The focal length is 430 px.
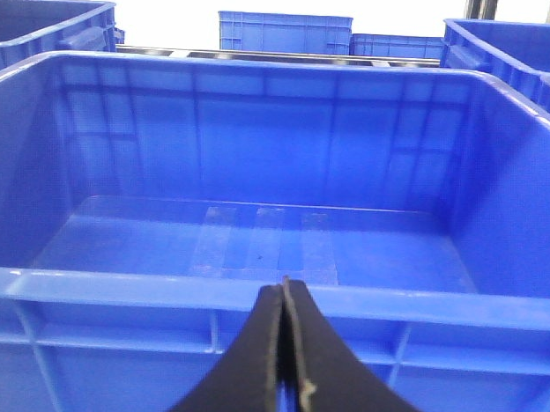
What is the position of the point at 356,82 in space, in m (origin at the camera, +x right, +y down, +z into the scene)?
(0.077, -0.118, 0.411)

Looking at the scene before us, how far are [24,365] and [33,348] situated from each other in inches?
0.81

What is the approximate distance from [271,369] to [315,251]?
1.159 ft

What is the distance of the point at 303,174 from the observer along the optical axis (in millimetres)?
466

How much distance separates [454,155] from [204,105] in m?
0.26

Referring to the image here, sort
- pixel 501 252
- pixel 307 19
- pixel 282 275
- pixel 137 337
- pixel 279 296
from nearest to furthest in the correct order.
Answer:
1. pixel 279 296
2. pixel 137 337
3. pixel 501 252
4. pixel 282 275
5. pixel 307 19

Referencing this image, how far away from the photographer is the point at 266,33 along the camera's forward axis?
1358mm

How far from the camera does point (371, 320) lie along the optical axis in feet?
0.53

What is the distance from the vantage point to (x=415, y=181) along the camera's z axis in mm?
466

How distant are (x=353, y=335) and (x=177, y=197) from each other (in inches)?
13.95

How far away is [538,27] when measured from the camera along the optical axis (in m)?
0.68

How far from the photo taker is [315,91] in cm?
41.7

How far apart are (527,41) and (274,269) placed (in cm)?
58.3

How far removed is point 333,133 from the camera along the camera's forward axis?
1.441ft

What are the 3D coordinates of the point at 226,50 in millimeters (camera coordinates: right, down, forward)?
(-123, -390, 1084)

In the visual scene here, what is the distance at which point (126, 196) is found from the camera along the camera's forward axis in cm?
49.1

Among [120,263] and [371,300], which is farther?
[120,263]

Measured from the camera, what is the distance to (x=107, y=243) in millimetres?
425

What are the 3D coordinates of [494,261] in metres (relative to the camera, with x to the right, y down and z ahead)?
(0.180, 0.046, 0.360)

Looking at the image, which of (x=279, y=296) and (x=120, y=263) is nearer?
(x=279, y=296)

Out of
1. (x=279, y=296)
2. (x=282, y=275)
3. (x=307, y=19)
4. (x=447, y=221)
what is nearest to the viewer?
(x=279, y=296)

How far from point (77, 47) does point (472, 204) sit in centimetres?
50.5
